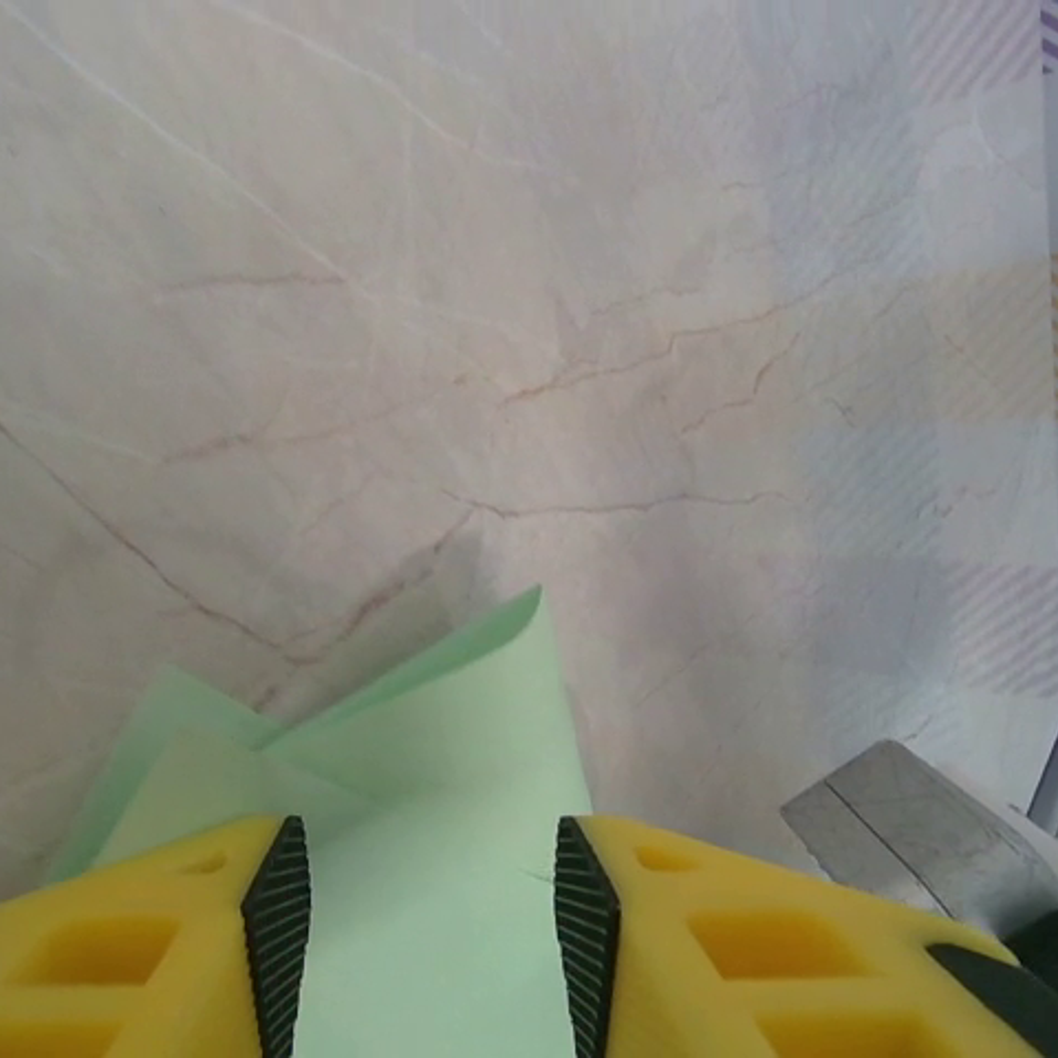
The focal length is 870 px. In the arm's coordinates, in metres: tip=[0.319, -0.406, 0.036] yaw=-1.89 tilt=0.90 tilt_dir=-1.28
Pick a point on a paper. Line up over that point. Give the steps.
Paper: at (430, 763)
Going straight down, the gripper lands at: (345, 831)
Offset right in the image ≈ 0.014 m
Offset up in the image ≈ 0.006 m
Image right, in the arm's axes = (cos(yaw), sin(yaw)) = (cos(-1.89), sin(-1.89)) = (-0.314, -0.949)
Image up, in the arm's axes = (-sin(yaw), cos(yaw)) = (0.949, -0.314)
Move = offset right × image right + offset up × image up = 0.014 × (-0.314, -0.949) + 0.006 × (0.949, -0.314) = (0.001, -0.015) m
New position = tip + move = (0.319, -0.406) + (0.001, -0.015) = (0.320, -0.421) m
Length of the move = √(0.001² + (-0.015)²) = 0.015 m
Lined up before moving (within 0.02 m)? 0.015 < 0.02, so yes
